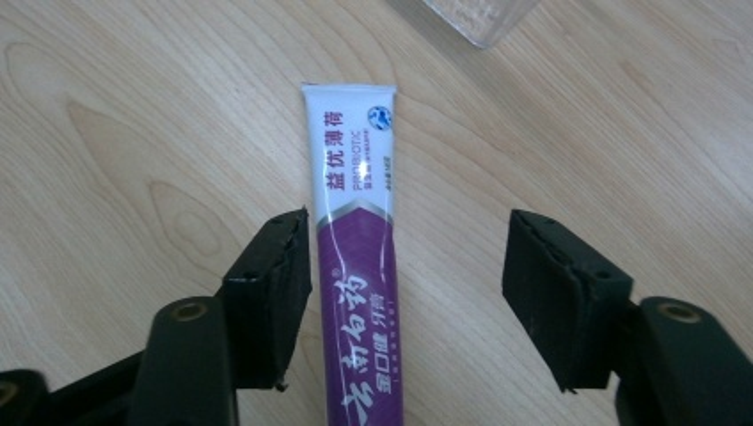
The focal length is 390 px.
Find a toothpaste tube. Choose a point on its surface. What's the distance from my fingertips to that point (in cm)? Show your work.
Where the fingertips would meet: at (406, 235), depth ≈ 11.2 cm
Toothpaste tube: at (356, 267), depth ≈ 15.6 cm
Forward = object depth - fingertip depth = 15.6 - 11.2 = 4.4 cm
Right of the fingertips ≈ -1.7 cm
Down from the fingertips ≈ 1.5 cm
Straight-line distance = √(forward² + right² + down²) = √(4.4² + (-1.7)² + 1.5²) = 4.9 cm
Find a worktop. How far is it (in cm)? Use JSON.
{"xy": [134, 134], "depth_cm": 18.0}
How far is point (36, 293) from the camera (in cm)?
16.2
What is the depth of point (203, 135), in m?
0.183
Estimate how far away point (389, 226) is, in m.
0.168
